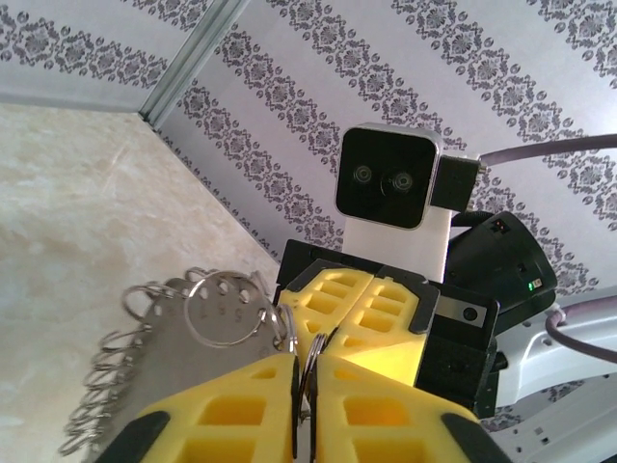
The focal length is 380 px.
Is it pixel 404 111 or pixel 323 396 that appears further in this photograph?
pixel 404 111

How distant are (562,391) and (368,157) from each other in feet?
2.522

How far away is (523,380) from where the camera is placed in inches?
10.93

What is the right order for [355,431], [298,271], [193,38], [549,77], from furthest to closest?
[193,38] → [549,77] → [298,271] → [355,431]

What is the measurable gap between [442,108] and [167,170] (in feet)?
1.584

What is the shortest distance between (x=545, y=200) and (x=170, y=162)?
649mm

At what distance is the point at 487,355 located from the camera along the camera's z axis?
0.528 ft

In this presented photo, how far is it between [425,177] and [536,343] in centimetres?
19.6

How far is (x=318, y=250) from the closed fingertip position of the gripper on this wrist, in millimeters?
97

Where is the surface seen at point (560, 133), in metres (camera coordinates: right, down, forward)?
(0.416, -0.162, 0.603)

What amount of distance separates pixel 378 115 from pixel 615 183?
1.297 ft

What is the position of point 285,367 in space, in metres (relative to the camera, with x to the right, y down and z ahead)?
(-0.004, 0.029, 0.083)

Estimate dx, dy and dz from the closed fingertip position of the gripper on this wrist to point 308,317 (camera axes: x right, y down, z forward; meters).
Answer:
(0.001, -0.008, 0.026)

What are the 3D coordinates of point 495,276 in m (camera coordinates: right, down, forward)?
(0.116, 0.025, 0.226)

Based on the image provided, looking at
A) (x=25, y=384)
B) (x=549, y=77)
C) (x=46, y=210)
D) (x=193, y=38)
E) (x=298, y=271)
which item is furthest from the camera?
(x=193, y=38)

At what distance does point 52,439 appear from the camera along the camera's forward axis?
27.3 cm

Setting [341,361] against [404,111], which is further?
[404,111]

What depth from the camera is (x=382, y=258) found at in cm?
18.7

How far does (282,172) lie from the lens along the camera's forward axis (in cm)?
75.0

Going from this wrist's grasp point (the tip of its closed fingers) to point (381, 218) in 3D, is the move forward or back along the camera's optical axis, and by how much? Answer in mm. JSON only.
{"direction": "forward", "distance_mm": 82}

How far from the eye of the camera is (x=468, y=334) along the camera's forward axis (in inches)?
6.61

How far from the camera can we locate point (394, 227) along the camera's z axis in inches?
6.91

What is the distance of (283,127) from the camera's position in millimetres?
729

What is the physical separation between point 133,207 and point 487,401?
0.467 metres

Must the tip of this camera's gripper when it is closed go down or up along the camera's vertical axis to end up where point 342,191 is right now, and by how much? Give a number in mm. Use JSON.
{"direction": "up", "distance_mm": 55}

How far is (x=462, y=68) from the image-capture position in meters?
0.620

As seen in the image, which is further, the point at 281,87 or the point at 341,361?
the point at 281,87
